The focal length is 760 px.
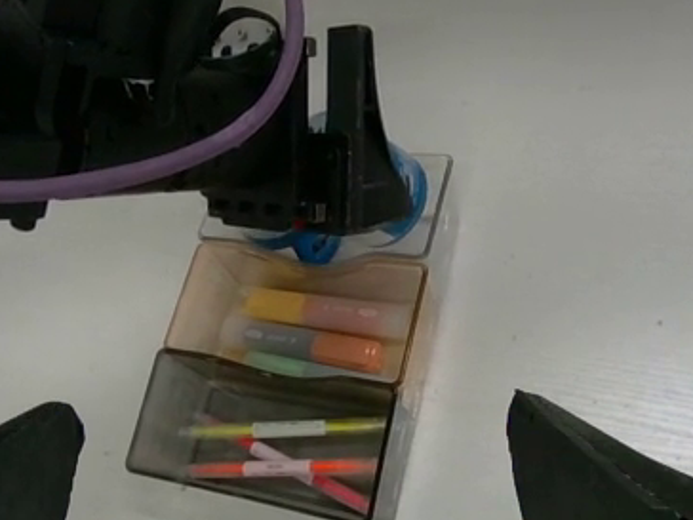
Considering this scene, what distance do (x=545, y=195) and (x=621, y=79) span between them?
10.7 centimetres

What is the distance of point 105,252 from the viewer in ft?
2.015

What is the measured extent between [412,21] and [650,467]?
58.0 cm

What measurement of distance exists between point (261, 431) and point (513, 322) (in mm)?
177

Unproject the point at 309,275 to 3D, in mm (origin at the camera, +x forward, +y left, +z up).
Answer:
(504, 25, -11)

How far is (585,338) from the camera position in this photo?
18.55 inches

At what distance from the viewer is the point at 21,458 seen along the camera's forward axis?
0.385ft

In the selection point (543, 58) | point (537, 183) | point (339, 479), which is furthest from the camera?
point (543, 58)

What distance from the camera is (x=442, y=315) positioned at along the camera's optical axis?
1.657 feet

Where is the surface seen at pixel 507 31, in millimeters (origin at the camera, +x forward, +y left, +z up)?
(605, -125, 177)

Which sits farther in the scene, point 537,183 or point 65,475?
point 537,183

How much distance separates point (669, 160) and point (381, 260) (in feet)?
0.690

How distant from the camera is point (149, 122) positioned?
0.309m

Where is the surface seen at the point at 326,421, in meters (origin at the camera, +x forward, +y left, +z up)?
(0.473, 0.013, -0.103)

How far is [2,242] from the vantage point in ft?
2.146

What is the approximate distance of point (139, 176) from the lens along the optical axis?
281 millimetres

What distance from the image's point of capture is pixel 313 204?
1.218ft

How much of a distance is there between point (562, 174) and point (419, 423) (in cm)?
20.0

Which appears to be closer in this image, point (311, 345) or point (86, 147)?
point (86, 147)

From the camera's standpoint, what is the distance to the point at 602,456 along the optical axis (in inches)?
4.17

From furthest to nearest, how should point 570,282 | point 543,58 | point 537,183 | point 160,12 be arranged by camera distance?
point 543,58
point 537,183
point 570,282
point 160,12

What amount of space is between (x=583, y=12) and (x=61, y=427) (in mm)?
558

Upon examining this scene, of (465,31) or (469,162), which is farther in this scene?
(465,31)
